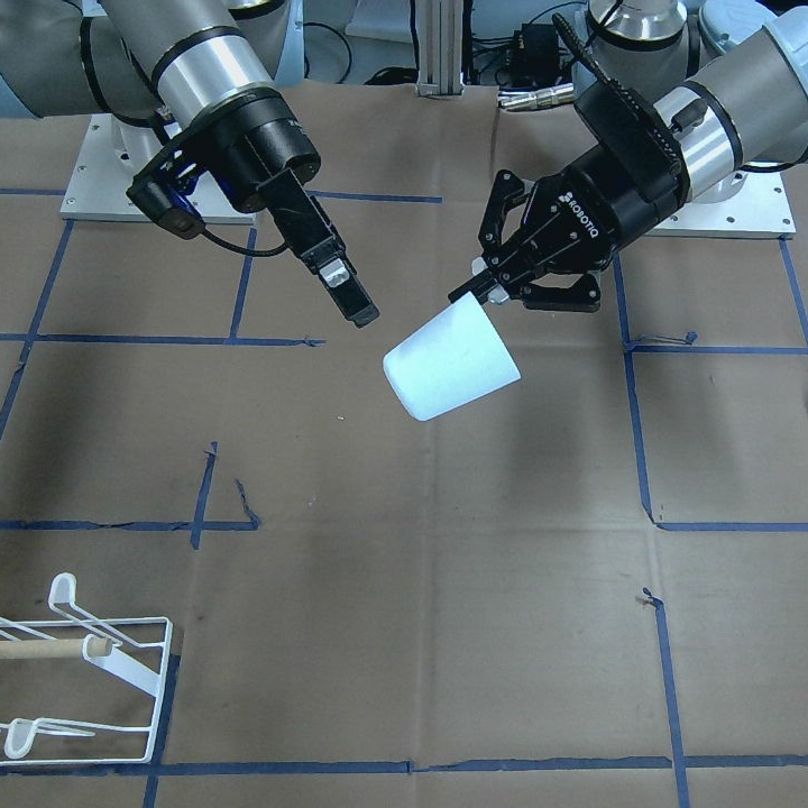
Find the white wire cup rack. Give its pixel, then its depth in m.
(73, 687), 0.750 m
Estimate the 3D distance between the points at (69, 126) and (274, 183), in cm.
80.4
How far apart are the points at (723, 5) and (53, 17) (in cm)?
72.6
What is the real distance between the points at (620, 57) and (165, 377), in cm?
65.6
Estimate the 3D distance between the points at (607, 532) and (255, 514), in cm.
38.4
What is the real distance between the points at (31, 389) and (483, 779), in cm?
67.0
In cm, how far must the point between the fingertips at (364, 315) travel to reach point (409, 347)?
5.1
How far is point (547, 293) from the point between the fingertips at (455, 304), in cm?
7.2
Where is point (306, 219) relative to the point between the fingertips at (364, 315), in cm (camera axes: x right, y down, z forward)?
-2.5, -5.4, -7.9
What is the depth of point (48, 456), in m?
0.871
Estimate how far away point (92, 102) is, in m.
0.651
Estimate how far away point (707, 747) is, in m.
0.753
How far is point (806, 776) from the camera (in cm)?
74.5
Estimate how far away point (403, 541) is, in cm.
84.0
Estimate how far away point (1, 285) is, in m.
0.984
